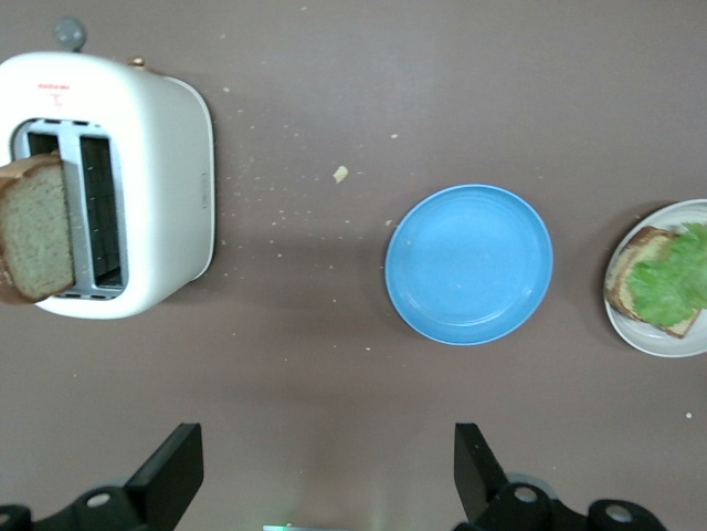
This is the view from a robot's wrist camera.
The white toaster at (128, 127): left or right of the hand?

left

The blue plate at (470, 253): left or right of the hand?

right

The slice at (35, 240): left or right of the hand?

left

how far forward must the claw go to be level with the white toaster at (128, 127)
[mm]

189 millimetres

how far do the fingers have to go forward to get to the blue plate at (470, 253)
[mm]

365 millimetres

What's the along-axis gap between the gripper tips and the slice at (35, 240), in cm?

16.7 centimetres

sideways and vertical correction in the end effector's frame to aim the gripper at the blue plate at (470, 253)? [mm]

148 millimetres right; 50 millimetres up

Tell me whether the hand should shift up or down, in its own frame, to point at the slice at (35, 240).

up

